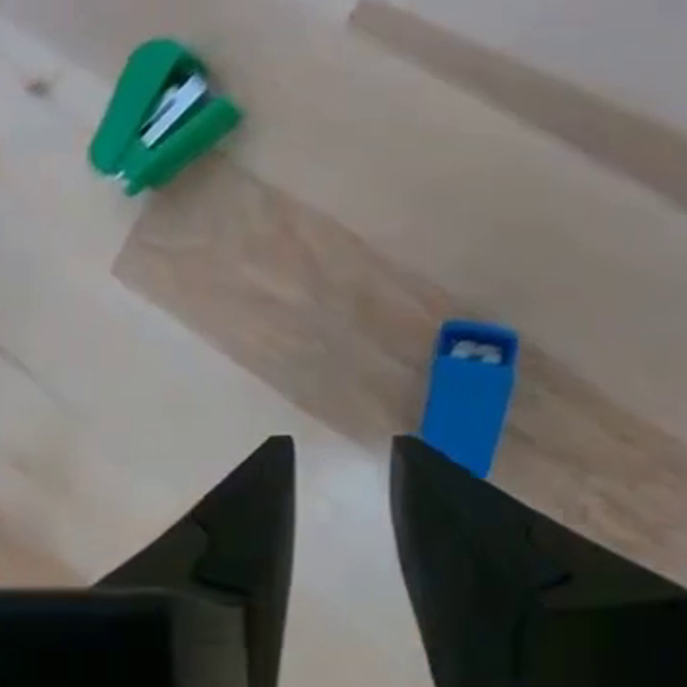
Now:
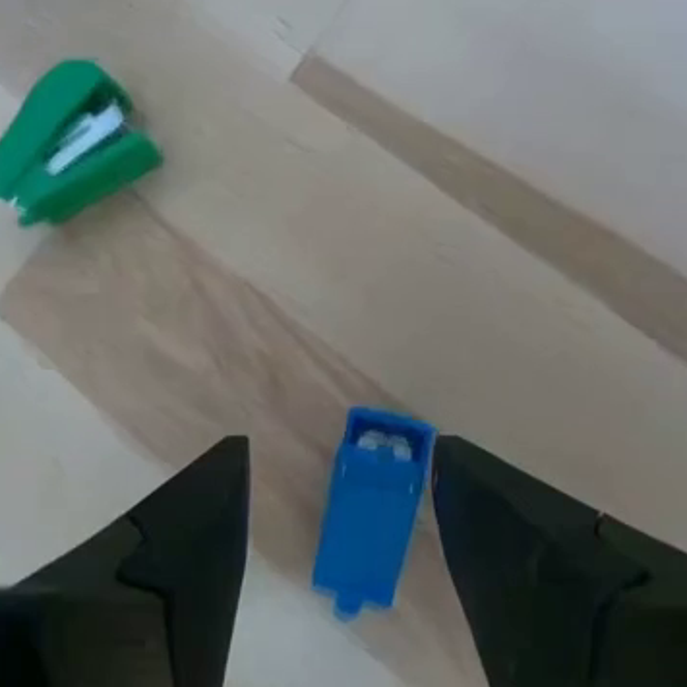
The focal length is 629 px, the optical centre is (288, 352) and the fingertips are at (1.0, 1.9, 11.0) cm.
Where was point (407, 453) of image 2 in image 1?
[497, 358]
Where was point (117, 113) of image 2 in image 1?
[198, 83]
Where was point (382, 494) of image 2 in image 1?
[475, 395]
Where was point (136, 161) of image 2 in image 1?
[218, 124]
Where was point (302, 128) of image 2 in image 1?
[365, 68]
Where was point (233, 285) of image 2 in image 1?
[318, 224]
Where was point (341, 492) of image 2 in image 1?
[437, 397]
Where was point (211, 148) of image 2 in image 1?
[284, 98]
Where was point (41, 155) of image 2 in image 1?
[137, 132]
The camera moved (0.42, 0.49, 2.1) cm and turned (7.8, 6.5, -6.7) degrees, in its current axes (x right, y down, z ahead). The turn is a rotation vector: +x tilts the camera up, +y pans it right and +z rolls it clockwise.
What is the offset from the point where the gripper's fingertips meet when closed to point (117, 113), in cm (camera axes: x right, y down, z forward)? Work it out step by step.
In image 1: (198, 83)
Lens distortion: small
Corrected for the turn = (198, 83) rotated by (-7.8, -6.5, 6.7) degrees = (156, 163)
Shift in y = 163 - 113 = 50 px
Pixels from centre = 163 - 352 = -189 px
Depth = (focal length * move down - pixels from centre * move ahead) / shift = (629 * 0.49 - (-189) * 2.1) / 50 = (308.21 - (-396.9)) / 50 = 705.11 / 50 = 14.1 cm
Right of the camera = (x - centre x) * depth / focal length = (117 - 288) * 14.1 / 629 = -3.8 cm
Down from the camera = (y - centre y) * depth / focal length = (113 - 352) * 14.1 / 629 = -5.4 cm
Offset = (right, down, depth) - fingertips = (-3.8, -5.4, 14.1) - (1.0, 1.9, 11.0) = (-4.8, -7.3, 3.1) cm
Would the fingertips close on that exact spot? no
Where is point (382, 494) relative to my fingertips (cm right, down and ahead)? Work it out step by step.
In image 1: (475, 395)
Lens distortion: small
Corrected for the turn = (475, 395) rotated by (-7.8, -6.5, 6.7) degrees = (391, 497)
Shift in x = 391 - 382 = 9 px, too small to triangulate
Depth ~ 11.6 cm
Right of the camera = (x - centre x) * depth / focal length = (382 - 288) * 11.6 / 629 = 1.7 cm
Down from the camera = (y - centre y) * depth / focal length = (494 - 352) * 11.6 / 629 = 2.6 cm
Offset = (right, down, depth) - fingertips = (1.7, 2.6, 11.6) - (1.0, 1.9, 11.0) = (0.7, 0.7, 0.6) cm
Would the fingertips close on that exact spot? yes
